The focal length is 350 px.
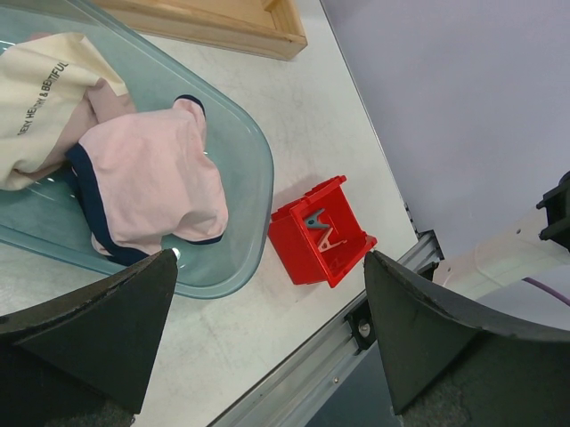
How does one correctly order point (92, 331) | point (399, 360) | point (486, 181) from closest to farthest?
point (92, 331) → point (399, 360) → point (486, 181)

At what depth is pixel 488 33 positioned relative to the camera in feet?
2.200

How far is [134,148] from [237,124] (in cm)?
14.6

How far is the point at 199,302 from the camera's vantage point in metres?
0.418

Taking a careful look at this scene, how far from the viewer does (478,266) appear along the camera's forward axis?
455 mm

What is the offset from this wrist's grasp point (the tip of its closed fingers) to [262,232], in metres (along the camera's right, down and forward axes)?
(-0.018, 0.000, 0.243)

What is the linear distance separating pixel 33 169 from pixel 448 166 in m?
0.770

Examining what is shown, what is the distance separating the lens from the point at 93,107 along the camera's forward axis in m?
0.347

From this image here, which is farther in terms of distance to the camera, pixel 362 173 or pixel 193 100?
pixel 362 173

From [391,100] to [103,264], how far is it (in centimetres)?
74.9

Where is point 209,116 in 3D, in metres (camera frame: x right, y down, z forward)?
(-0.091, -0.125, 0.435)

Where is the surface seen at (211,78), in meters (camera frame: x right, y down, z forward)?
(-0.107, -0.207, 0.520)

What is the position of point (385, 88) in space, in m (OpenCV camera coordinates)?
(0.242, -0.306, 0.828)

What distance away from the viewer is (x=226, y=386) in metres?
0.413

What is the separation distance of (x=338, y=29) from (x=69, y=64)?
2.306 feet

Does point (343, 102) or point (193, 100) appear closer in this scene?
point (193, 100)

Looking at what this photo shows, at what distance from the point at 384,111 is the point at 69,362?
87.3 centimetres

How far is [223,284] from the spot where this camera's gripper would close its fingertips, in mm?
206

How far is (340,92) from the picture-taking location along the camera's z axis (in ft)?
2.472

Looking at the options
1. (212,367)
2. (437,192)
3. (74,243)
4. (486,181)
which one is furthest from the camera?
(437,192)

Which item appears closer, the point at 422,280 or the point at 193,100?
the point at 422,280

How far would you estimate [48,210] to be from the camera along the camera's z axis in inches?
13.23

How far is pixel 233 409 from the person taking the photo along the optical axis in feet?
1.347

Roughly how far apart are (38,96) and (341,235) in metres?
0.456

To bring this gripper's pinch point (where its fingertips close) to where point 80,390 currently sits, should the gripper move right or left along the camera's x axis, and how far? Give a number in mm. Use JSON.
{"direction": "left", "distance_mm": 42}

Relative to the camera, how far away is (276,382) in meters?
0.461

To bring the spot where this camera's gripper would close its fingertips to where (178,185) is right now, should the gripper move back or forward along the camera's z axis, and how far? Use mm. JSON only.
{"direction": "forward", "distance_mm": 192}
